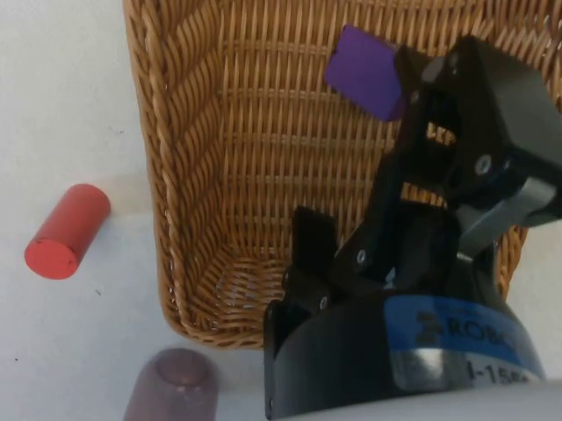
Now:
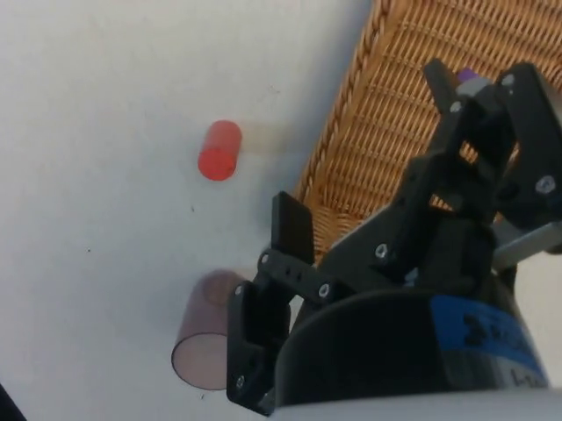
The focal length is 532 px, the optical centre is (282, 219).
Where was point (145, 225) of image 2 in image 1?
[57, 321]
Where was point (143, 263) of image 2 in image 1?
[78, 359]
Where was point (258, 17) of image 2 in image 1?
[47, 48]
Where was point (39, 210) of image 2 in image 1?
out of view
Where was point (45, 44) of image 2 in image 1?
out of view
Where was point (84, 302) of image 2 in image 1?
[42, 408]
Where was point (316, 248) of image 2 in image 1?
[229, 325]
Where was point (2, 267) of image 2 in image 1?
out of view
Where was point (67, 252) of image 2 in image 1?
out of view
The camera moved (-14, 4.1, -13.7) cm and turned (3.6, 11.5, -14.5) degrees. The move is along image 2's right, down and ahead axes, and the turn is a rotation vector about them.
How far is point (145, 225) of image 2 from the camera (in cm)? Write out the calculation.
In image 1: (57, 321)
Lens distortion: small
Corrected for the turn = (57, 321) rotated by (-3.6, -11.5, 14.5) degrees = (-112, 288)
Disparity in x = -112 - 145 = -257 px
Pixels from centre = -112 - 282 = -394 px
Depth = (focal length * move right - pixels from centre * move ahead) / disparity = (532 * (-14) - (-394) * (-13.7)) / (-257) = (-7448 - 5397.8) / (-257) = -12845.8 / (-257) = 50.0 cm
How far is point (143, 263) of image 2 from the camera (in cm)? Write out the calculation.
In image 1: (78, 359)
Lens distortion: small
Corrected for the turn = (78, 359) rotated by (-3.6, -11.5, 14.5) degrees = (-99, 335)
Disparity in x = -99 - 143 = -242 px
Pixels from centre = -99 - 282 = -381 px
Depth = (focal length * move right - pixels from centre * move ahead) / disparity = (532 * (-14) - (-381) * (-13.7)) / (-242) = (-7448 - 5219.7) / (-242) = -12667.7 / (-242) = 52.3 cm
